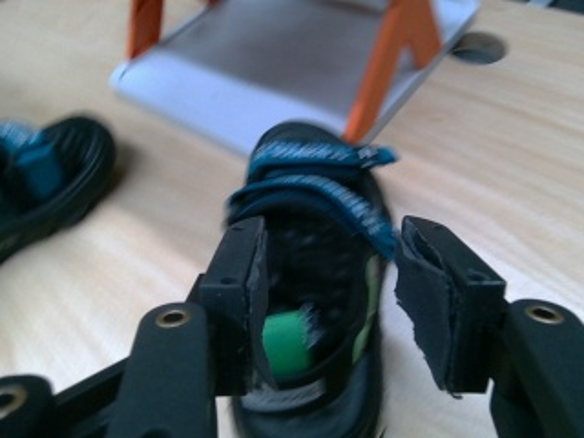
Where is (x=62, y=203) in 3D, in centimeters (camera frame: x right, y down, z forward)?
(-15.1, -1.0, 26.3)

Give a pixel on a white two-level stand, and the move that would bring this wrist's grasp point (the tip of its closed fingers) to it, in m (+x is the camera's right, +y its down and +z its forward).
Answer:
(280, 55), offset (-0.021, -0.149, 0.233)

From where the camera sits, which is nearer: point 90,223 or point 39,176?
point 39,176

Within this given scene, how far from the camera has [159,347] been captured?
0.200 feet

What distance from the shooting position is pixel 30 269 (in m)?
0.262

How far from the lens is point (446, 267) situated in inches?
3.04

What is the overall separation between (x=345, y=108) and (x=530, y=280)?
0.167m

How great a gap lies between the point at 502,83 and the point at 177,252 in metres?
0.275

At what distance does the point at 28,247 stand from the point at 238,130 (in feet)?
0.543

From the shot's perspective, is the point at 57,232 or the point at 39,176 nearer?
the point at 39,176

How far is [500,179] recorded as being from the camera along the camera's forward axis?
0.832 feet

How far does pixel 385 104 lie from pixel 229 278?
0.250 meters

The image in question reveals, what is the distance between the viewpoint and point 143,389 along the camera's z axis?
53 mm

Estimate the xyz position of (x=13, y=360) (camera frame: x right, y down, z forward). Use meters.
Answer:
(-0.157, 0.080, 0.226)

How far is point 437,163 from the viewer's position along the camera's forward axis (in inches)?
10.54

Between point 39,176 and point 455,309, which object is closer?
point 455,309

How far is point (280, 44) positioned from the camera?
355 mm

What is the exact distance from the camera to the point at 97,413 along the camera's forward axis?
63 mm
